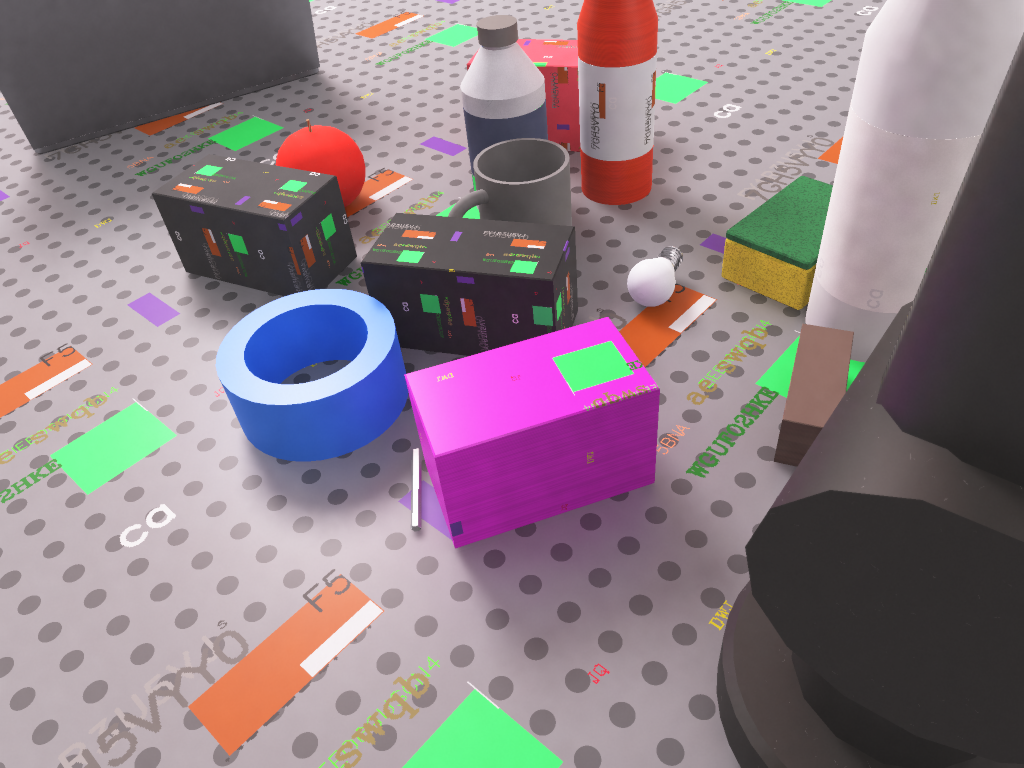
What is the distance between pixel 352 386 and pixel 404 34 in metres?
0.71

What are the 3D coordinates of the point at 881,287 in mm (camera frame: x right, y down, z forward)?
(215, -56, 461)

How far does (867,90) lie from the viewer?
410 millimetres

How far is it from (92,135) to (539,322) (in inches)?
24.59

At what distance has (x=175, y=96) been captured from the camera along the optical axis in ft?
2.83

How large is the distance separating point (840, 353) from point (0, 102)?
3.275 feet

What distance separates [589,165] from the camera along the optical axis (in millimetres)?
651

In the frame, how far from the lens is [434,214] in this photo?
0.68 metres

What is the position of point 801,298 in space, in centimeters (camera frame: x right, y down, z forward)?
(19.5, -5.8, 53.4)

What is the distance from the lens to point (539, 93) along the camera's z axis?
1.980ft

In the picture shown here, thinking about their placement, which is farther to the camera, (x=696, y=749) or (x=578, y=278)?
(x=578, y=278)

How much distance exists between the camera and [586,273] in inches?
23.44

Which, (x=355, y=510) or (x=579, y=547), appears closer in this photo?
(x=579, y=547)

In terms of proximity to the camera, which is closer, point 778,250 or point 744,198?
point 778,250

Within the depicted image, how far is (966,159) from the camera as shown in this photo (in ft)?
1.33

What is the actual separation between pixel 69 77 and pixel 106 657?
0.64 metres

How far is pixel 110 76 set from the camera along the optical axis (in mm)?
810
